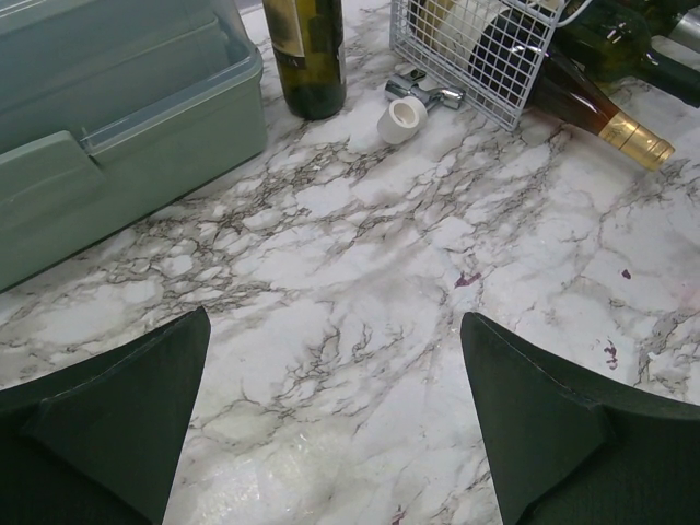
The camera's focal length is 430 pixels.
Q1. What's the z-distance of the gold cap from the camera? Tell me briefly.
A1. I'd estimate 412 mm.

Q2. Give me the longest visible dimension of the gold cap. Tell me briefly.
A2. I make the gold cap about 63 mm.

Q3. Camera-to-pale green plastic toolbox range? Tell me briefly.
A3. Its depth is about 343 mm.

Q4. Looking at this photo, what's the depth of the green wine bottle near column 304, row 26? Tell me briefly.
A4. Roughly 393 mm from the viewpoint.

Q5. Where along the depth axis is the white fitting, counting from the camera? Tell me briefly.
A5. It's 439 mm away.

